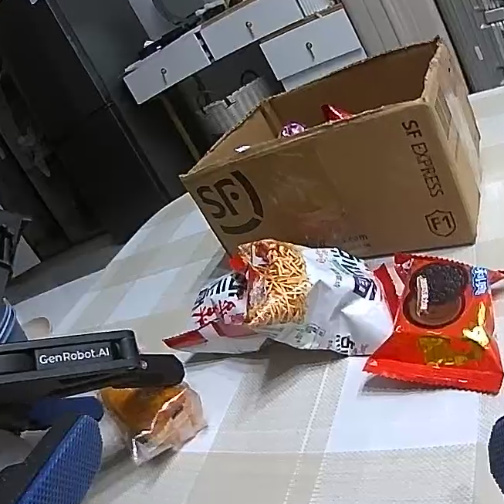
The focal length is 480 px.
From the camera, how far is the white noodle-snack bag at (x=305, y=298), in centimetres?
26.2 cm.
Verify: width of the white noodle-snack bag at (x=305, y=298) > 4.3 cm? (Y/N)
Y.
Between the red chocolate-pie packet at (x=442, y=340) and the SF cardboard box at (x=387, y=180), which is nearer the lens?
The red chocolate-pie packet.
